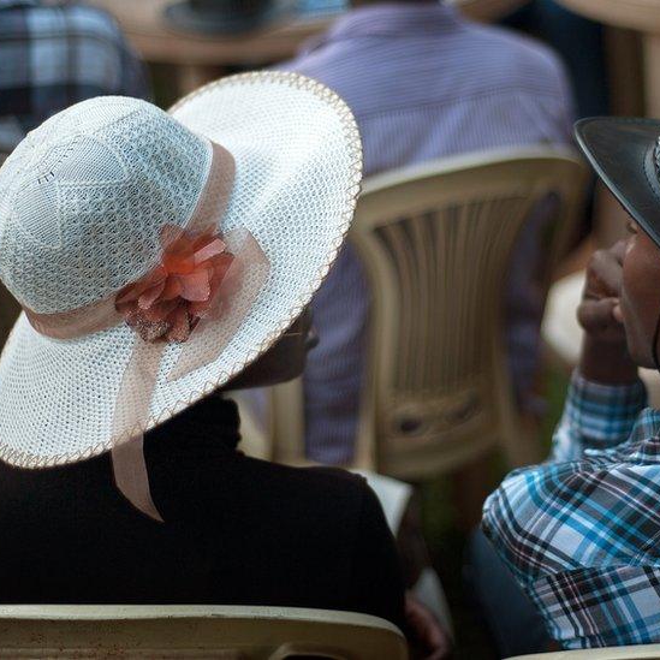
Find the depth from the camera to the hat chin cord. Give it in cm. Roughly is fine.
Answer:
139 centimeters.
